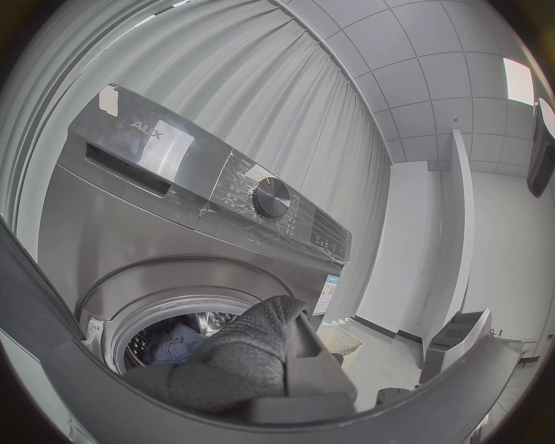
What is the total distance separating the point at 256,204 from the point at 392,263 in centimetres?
256.8

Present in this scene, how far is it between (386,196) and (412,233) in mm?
757

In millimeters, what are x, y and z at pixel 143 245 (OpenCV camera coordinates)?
(-154, 27, 137)

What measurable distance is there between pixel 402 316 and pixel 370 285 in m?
0.683

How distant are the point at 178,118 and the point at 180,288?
0.224m

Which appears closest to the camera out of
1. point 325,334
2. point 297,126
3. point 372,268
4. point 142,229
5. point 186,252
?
point 142,229

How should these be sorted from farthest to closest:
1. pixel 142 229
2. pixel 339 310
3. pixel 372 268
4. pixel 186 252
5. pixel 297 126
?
pixel 372 268
pixel 339 310
pixel 297 126
pixel 186 252
pixel 142 229

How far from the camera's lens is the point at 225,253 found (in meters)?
0.196

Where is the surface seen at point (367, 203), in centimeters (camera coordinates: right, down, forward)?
(116.2, -23.6, 174.8)

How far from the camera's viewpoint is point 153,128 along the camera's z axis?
12.6cm

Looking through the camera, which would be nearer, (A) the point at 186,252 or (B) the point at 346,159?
(A) the point at 186,252

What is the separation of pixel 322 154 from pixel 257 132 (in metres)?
0.606

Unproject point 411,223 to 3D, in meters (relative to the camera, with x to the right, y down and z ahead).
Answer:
(2.131, 0.029, 1.890)

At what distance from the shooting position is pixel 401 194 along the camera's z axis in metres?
2.139

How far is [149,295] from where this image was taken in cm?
14.9

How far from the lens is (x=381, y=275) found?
6.436 ft

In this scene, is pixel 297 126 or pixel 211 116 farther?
pixel 297 126

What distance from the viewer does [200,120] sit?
0.617 m

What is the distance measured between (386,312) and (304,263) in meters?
2.465

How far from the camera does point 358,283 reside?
1877 mm

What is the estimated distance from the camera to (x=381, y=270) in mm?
1988

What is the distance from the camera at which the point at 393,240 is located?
2.020m

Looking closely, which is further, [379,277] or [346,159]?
[379,277]
